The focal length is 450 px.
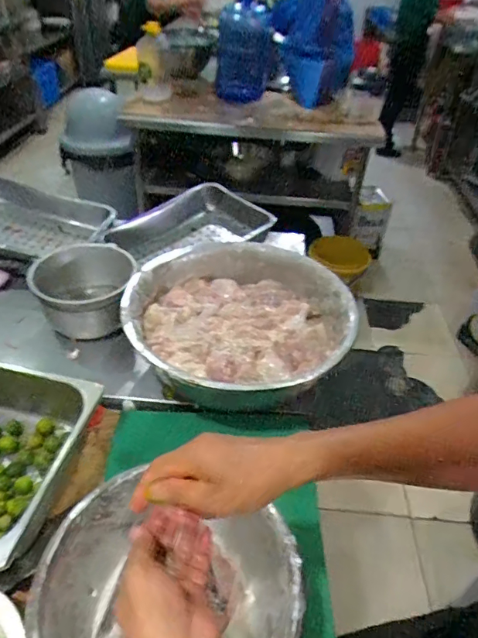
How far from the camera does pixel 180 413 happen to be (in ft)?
2.42

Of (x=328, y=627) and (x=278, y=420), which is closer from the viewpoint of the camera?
(x=328, y=627)

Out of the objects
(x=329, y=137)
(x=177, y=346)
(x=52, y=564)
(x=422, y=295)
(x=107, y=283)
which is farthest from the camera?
(x=422, y=295)

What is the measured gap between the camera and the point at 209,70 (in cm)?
199.8

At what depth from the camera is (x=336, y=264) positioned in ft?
7.46

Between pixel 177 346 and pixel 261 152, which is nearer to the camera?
pixel 177 346

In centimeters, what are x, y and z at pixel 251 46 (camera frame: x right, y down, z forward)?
(6.0, -127.1, 212.0)

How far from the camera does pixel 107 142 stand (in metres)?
2.13

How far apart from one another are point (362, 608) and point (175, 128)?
2.05 metres

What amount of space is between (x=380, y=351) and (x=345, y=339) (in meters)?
1.42

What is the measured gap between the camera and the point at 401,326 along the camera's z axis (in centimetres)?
216.8

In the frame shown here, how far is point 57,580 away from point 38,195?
95.6cm

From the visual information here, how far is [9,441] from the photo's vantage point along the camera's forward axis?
68.5 centimetres

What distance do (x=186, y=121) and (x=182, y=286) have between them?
150.7 cm

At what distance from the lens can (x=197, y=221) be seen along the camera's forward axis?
111.7cm

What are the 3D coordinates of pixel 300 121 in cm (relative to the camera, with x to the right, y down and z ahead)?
(27.9, -89.7, 205.9)

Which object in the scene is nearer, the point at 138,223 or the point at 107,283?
the point at 107,283

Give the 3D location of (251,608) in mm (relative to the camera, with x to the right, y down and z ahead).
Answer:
(15, 345, 541)

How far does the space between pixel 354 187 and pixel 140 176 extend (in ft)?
4.36

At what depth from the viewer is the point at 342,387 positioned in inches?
74.08

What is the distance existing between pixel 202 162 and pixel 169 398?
1888 millimetres

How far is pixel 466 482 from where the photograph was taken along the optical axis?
40.4 cm

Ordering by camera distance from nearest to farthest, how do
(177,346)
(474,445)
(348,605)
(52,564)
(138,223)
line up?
(474,445)
(52,564)
(177,346)
(138,223)
(348,605)
